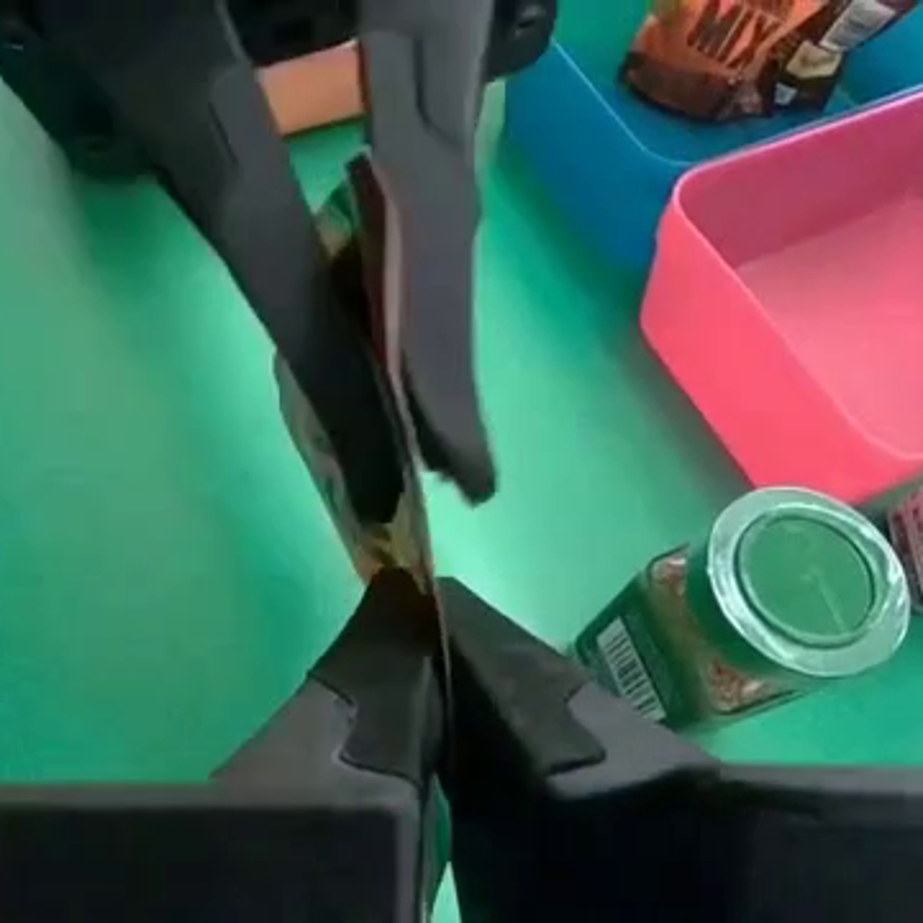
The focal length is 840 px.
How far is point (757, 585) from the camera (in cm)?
18.2
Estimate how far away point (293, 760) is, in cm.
6.1
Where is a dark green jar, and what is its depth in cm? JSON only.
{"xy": [760, 614], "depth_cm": 17.9}
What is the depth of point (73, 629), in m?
0.284
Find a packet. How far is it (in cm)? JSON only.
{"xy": [731, 60], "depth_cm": 37.0}
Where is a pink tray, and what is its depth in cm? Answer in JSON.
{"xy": [903, 270], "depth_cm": 35.9}
